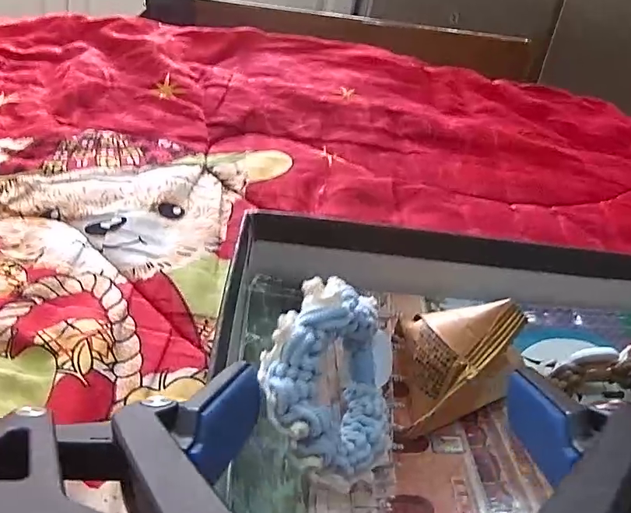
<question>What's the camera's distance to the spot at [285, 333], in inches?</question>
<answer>approx. 6.8in</answer>
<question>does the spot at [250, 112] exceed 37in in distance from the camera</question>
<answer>no</answer>
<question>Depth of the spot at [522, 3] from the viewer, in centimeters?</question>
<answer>approx. 119.8cm</answer>
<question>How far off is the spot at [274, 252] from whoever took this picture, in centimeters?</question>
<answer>approx. 24.3cm</answer>
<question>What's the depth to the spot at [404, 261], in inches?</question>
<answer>approx. 9.8in</answer>
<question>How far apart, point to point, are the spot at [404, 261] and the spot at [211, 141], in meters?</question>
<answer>approx. 0.170m</answer>
